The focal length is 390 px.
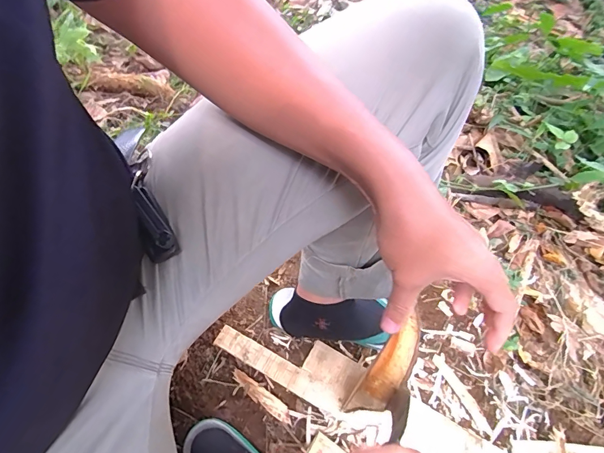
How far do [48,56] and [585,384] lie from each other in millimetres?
899

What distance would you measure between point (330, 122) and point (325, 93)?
0.022m

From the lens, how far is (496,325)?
1.016 feet

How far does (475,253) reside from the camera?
277 millimetres

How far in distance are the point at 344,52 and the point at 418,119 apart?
3.34 inches

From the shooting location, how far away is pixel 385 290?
53.0cm

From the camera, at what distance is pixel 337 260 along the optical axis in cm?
50.0

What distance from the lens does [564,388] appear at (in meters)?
0.693

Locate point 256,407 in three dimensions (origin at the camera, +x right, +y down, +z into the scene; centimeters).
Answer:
(-7.2, 28.9, 62.0)

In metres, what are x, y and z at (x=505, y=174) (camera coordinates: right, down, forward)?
(0.509, -0.130, 0.975)

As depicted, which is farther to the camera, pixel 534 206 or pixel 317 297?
pixel 534 206

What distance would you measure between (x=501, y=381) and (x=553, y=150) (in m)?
0.654

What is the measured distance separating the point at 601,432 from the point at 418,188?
69.5cm

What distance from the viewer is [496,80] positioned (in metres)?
1.199

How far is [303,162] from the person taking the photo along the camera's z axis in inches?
13.39

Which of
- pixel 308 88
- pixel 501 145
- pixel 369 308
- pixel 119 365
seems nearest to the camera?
pixel 308 88

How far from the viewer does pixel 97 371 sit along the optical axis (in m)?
0.322

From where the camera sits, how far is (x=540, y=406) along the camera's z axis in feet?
2.209

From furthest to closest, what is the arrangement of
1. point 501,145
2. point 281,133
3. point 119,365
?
point 501,145 > point 119,365 > point 281,133

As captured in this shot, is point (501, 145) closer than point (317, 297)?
No

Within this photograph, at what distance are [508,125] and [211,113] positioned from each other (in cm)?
95.0

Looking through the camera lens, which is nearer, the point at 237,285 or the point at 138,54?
the point at 237,285

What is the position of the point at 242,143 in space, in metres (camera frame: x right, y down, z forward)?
(-0.052, -0.073, 0.344)
